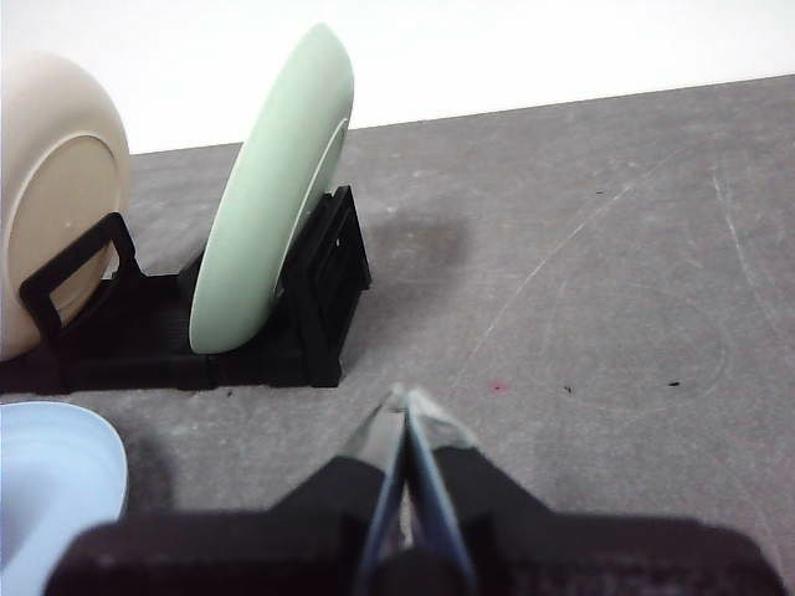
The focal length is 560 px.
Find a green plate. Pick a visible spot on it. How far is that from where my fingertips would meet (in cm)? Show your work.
Where the fingertips would meet: pixel (406, 404), depth ≈ 13.4 cm
Green plate: pixel (267, 186), depth ≈ 24.2 cm
Forward = object depth - fingertip depth = 24.2 - 13.4 = 10.8 cm
Right of the fingertips ≈ -6.0 cm
Down from the fingertips ≈ -7.3 cm
Distance = sqrt(forward^2 + right^2 + down^2) = sqrt(10.8^2 + (-6.0)^2 + (-7.3)^2) = 14.4 cm
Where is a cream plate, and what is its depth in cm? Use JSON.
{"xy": [57, 186], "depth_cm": 33.0}
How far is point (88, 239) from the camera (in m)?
0.38
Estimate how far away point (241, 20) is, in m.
0.71
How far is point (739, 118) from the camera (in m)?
0.58
